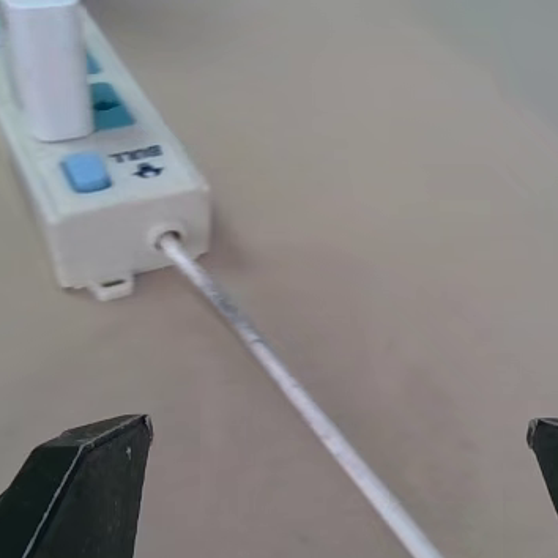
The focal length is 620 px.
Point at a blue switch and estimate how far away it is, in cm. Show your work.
Pixel: (85, 169)
Edges: (66, 179), (104, 165)
Size in the image = √((104 - 66)² + (179 - 165)²) = 40 px
Physical size ≈ 1.4 cm
Depth = focal length · physical size / size in the image = 620 · 1.4 / 40 = 21.7 cm
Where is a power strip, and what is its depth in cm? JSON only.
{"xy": [120, 186], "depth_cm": 21.6}
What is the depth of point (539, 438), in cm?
10.3
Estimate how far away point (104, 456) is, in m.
0.081
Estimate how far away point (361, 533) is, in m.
0.176
